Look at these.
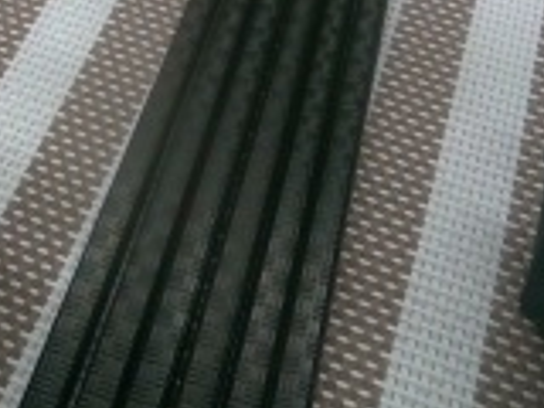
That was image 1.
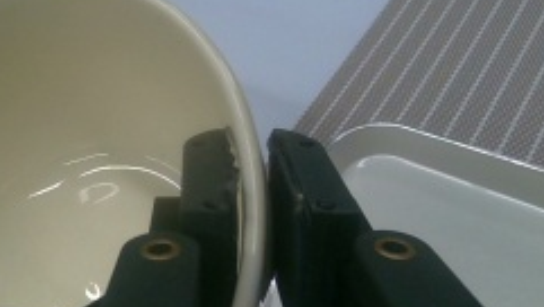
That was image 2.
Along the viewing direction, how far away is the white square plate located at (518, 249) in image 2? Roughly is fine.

Measured from the camera, the white square plate located at (518, 249) in image 2 is 0.23 m away.

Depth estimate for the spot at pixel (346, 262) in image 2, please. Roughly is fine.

The z-distance from the camera to the spot at pixel (346, 262) in image 2 is 0.07 m.

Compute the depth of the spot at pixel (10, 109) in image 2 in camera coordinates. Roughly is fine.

The camera is separated from the spot at pixel (10, 109) in image 2 by 0.13 m.

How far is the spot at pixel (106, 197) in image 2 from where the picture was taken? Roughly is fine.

The distance between the lens and the spot at pixel (106, 197) in image 2 is 0.14 m.

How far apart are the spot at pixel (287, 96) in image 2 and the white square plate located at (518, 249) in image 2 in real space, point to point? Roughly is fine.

Taking depth into account, the spot at pixel (287, 96) in image 2 and the white square plate located at (518, 249) in image 2 are 0.15 m apart.

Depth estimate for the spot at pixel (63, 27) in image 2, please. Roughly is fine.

The scene depth at the spot at pixel (63, 27) in image 2 is 0.11 m.

